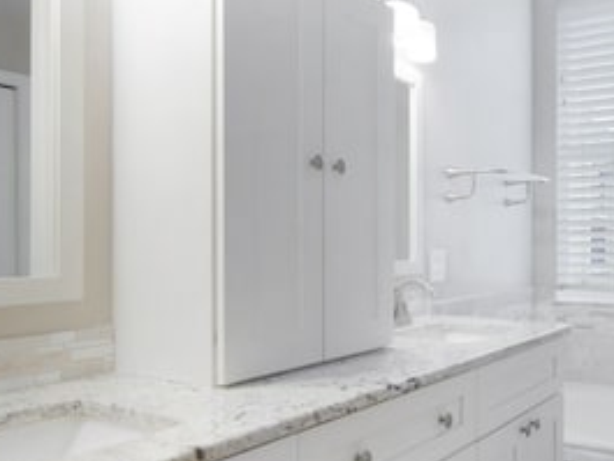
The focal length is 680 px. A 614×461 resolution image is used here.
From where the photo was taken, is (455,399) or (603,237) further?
(603,237)

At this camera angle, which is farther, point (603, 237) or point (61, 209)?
point (603, 237)

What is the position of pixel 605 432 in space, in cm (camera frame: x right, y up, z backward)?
(125, -84, -268)

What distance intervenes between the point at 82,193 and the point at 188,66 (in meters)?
0.34

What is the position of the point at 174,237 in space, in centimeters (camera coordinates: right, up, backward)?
(-25, -2, -144)

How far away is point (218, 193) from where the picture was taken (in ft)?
4.50

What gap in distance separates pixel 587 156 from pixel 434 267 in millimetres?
1251

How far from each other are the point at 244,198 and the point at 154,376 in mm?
416

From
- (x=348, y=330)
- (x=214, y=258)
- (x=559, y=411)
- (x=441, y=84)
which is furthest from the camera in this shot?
(x=441, y=84)

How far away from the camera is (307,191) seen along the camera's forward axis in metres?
1.58

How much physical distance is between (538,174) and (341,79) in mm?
2011

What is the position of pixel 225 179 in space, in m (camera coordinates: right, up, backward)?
(-0.15, 0.10, -1.37)

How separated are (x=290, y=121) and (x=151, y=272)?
17.1 inches

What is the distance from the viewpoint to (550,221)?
3.29 metres

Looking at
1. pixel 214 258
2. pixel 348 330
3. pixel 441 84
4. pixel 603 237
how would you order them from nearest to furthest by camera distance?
pixel 214 258 < pixel 348 330 < pixel 441 84 < pixel 603 237

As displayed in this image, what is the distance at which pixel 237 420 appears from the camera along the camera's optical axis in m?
1.11

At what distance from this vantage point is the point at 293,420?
111 centimetres

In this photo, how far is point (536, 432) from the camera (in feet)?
6.29

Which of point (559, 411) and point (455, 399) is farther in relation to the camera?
point (559, 411)

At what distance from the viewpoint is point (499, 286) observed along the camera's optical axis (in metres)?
3.00

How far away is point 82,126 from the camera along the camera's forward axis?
1499 mm

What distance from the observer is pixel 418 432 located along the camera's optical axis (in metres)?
1.42

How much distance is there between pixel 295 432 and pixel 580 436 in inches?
69.4
